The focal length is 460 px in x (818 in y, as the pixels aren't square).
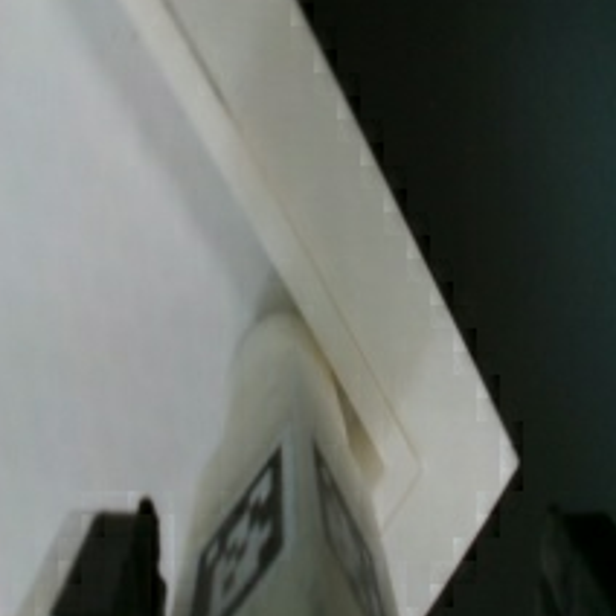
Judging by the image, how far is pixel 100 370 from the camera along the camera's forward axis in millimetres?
133

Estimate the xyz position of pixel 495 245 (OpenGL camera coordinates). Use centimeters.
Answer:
(5.9, 1.1, -14.4)

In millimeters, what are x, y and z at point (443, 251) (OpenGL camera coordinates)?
(42, 10, -142)

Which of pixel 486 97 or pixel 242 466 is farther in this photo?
pixel 486 97

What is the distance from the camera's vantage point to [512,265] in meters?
0.145

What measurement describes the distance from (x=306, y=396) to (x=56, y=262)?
0.267 feet

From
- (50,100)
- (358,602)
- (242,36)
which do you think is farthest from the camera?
(50,100)

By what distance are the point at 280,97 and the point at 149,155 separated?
0.044m

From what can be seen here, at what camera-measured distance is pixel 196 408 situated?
0.453 ft

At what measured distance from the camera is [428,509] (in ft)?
0.401

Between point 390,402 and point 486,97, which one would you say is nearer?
point 390,402

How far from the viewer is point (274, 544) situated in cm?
6.2

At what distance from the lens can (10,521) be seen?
0.451ft

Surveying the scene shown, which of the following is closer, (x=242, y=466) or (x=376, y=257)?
(x=242, y=466)

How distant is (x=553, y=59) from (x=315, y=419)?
103 millimetres

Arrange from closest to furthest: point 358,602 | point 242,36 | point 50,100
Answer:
point 358,602, point 242,36, point 50,100

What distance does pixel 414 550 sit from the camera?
12.4 cm

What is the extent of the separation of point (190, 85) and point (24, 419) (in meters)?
0.079

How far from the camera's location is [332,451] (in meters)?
0.092

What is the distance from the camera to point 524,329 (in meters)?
0.149

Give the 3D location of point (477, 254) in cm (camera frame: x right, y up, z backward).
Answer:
(5.4, 1.0, -14.3)

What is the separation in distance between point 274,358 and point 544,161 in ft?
0.311

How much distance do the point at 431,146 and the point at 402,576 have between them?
0.070m
